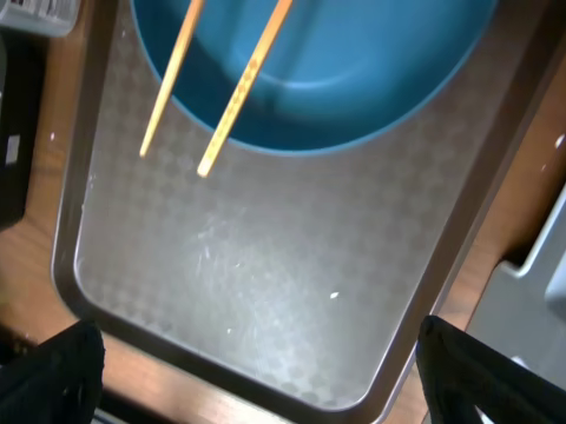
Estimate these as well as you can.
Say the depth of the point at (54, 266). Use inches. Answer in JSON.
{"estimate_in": 12.6}
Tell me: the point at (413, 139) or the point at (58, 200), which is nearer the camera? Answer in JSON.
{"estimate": "point at (413, 139)"}
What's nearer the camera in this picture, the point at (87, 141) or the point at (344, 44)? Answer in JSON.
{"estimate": "point at (344, 44)"}
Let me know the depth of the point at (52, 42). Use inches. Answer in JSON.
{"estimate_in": 11.5}
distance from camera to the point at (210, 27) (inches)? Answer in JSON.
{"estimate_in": 10.2}
